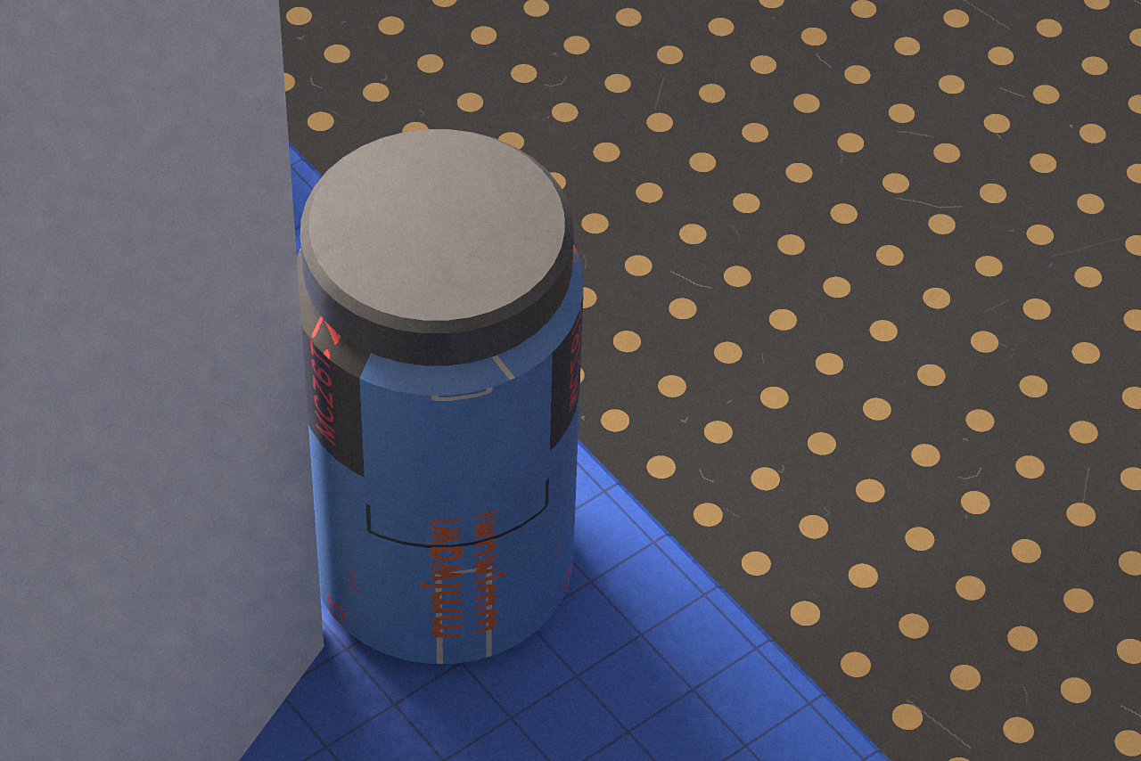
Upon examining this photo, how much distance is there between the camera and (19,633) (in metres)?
0.62

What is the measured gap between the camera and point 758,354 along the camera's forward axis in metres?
1.91

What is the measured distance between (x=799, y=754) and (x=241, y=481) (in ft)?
0.54

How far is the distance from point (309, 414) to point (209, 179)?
0.397 ft

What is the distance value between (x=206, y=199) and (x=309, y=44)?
4.796 feet

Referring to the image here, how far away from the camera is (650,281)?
1.94 m

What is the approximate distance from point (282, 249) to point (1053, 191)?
138.8 cm

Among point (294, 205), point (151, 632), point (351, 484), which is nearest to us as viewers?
point (151, 632)

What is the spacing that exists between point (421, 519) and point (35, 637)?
0.12 m

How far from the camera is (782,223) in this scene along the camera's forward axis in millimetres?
1976

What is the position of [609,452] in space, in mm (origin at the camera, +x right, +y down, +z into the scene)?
(23, 42, 1859)

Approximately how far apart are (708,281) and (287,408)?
49.39 inches

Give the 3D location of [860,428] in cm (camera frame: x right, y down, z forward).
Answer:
(17.2, 2.8, 187.5)

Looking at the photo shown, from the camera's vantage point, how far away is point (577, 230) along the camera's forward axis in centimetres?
196.8

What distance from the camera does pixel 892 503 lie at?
1840mm

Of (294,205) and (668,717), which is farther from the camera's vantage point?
(294,205)

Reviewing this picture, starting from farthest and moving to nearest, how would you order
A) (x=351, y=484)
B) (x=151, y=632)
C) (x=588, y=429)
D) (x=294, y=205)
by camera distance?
(x=588, y=429), (x=294, y=205), (x=351, y=484), (x=151, y=632)

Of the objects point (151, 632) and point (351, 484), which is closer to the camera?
point (151, 632)

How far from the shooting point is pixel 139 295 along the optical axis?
61.0cm

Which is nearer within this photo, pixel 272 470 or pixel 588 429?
pixel 272 470

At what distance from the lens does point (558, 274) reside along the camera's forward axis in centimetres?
69.2

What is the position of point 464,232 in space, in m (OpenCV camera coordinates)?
(-0.023, -0.033, 0.697)

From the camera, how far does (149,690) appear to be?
695 mm
